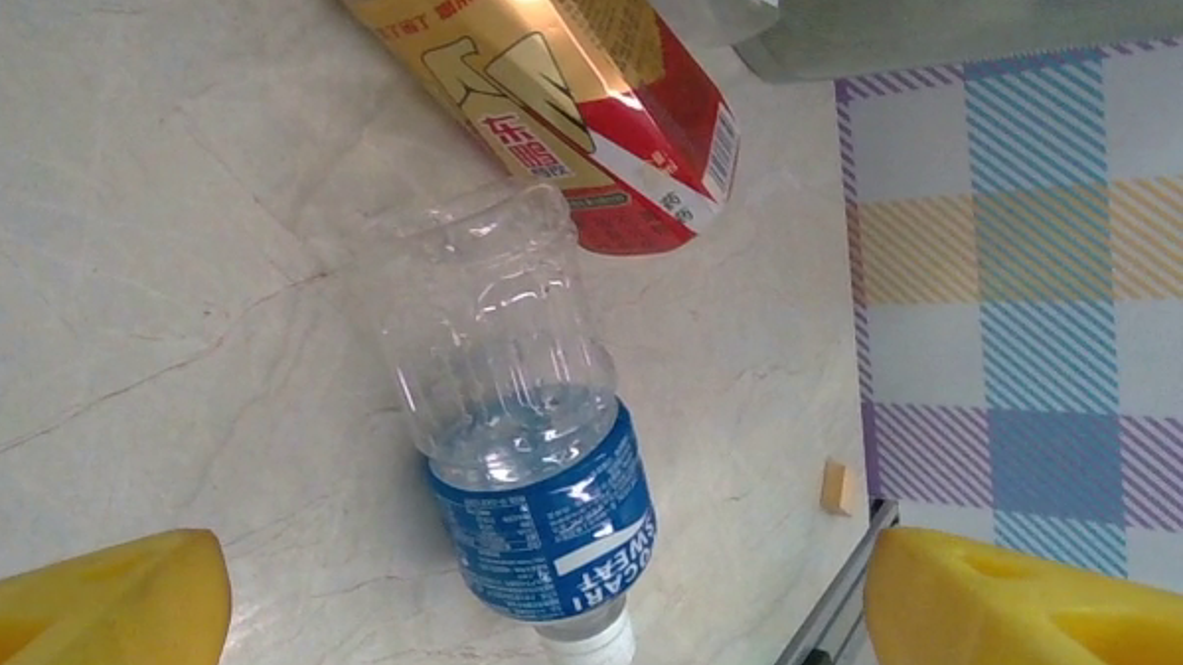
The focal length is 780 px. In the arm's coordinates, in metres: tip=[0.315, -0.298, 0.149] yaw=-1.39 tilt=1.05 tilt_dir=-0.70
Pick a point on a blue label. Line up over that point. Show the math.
Blue label: pixel (534, 474)
Going straight down, the gripper lands at: (80, 485)
Gap right in the image ≈ 0.094 m
Gap up in the image ≈ -0.004 m
Image right, in the arm's axes = (cos(yaw), sin(yaw)) = (cos(-1.39), sin(-1.39)) = (0.180, -0.984)
Image up, in the arm's axes = (-sin(yaw), cos(yaw)) = (0.984, 0.180)
Move = gap right * image right + gap up * image up = 0.094 * (0.180, -0.984) + (-0.004) * (0.984, 0.180) = (0.013, -0.093) m
Goal = tip + move = (0.315, -0.298) + (0.013, -0.093) = (0.328, -0.391) m
Length of the move = sqrt(0.013^2 + (-0.093)^2) = 0.094 m
Lined up before the move (within 0.02 m)? 0.094 >= 0.02, so no
